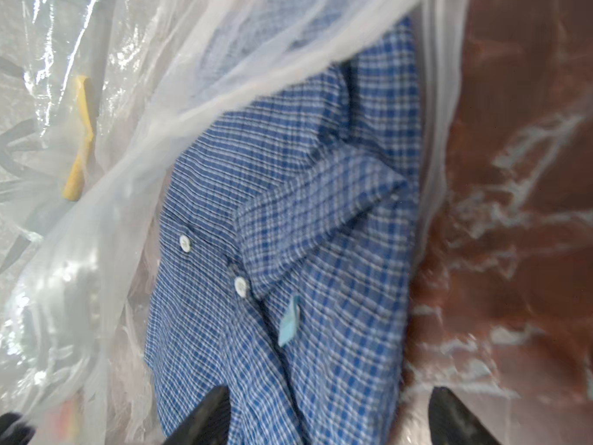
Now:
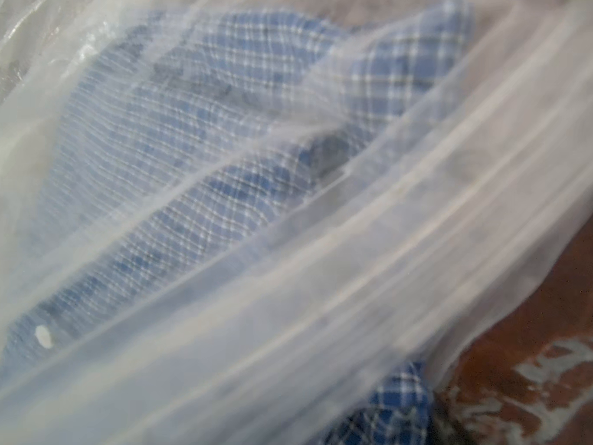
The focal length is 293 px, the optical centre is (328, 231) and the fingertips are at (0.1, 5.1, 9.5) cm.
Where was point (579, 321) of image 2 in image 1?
[533, 111]
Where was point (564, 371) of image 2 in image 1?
[524, 152]
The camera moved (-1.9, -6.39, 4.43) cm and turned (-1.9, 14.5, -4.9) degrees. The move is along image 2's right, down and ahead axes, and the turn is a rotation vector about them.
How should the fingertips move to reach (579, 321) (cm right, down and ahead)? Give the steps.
In image 1: (533, 111)
Lens distortion: small, but non-square pixels can throw off triangulation
Estimated depth ~ 8.1 cm
Right of the camera ~ 7.0 cm
Down from the camera ~ 2.3 cm
From the fingertips = (right, down, depth) - fingertips = (7.0, 2.3, 8.1) - (0.1, 5.1, 9.5) = (6.9, -2.8, -1.4) cm
Between the fingers? no
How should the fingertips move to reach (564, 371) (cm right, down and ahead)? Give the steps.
In image 1: (524, 152)
Lens distortion: small, but non-square pixels can throw off triangulation
Estimated depth ~ 8.2 cm
Right of the camera ~ 6.7 cm
Down from the camera ~ 3.7 cm
From the fingertips = (right, down, depth) - fingertips = (6.7, 3.7, 8.2) - (0.1, 5.1, 9.5) = (6.6, -1.4, -1.3) cm
Between the fingers? no
